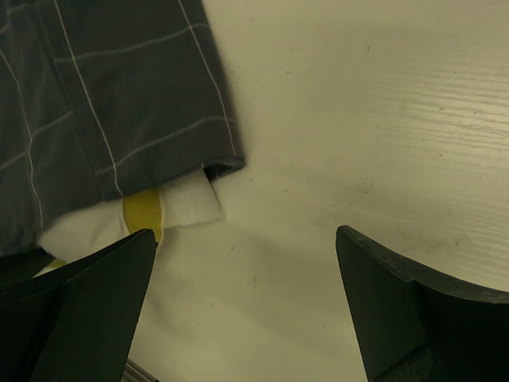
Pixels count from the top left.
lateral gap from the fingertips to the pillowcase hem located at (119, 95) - Left by 11.0 centimetres
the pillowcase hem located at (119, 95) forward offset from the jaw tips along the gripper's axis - 15.5 centimetres
